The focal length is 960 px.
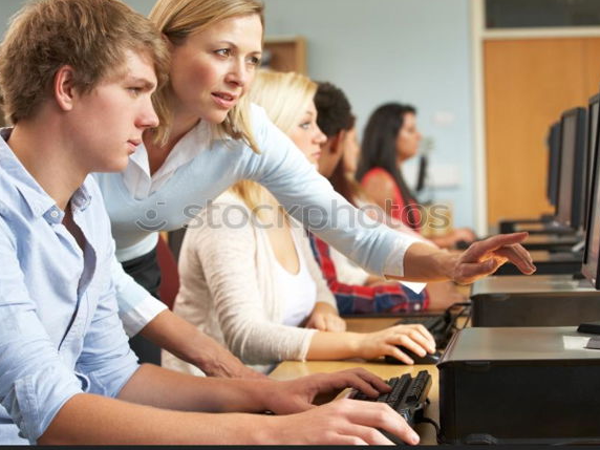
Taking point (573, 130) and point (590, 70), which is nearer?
point (573, 130)

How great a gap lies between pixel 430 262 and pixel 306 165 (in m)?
0.30

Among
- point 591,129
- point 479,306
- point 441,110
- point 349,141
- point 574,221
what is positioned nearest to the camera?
point 479,306

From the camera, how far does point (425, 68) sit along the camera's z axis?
694 cm

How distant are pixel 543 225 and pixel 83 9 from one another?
4055 mm

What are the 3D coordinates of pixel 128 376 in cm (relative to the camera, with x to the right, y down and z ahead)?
(-24, 21, 136)

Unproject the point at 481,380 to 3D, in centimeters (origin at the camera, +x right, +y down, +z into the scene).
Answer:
(20, 17, 108)

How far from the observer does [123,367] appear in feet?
4.46

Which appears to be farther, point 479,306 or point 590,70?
point 590,70

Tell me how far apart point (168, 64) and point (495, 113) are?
604 cm

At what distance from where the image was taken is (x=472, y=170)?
700 cm

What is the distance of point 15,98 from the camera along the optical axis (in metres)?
1.14

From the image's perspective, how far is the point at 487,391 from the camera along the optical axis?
42.3 inches

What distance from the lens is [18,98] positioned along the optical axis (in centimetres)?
114

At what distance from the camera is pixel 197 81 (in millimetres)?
1653

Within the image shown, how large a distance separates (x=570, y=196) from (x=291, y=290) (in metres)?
0.99

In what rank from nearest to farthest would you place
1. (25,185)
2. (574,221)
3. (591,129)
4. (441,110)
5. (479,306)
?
(25,185) < (479,306) < (591,129) < (574,221) < (441,110)

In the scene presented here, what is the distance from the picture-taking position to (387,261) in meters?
1.74

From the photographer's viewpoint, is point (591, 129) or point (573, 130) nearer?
point (591, 129)

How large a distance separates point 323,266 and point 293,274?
0.47 m

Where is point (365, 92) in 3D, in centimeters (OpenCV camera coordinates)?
(48, -96, 698)

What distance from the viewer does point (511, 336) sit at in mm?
1273

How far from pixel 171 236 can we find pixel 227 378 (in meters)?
1.35
